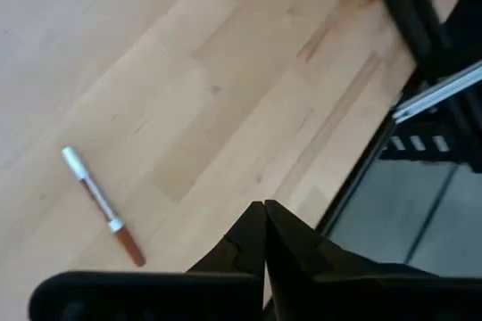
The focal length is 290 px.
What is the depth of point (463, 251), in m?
2.069
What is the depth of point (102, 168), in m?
0.272
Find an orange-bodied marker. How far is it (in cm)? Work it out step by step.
Pixel: (119, 228)
Edge pixels: (64, 148), (142, 264)
Size in pixels = √((142 − 64)² + (264 − 148)²) = 140 px
Actual size ≈ 13.6 cm
Distance = focal length × actual size / size in pixels = 290 × 13.6 / 140 = 28.2 cm
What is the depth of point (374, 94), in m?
0.457
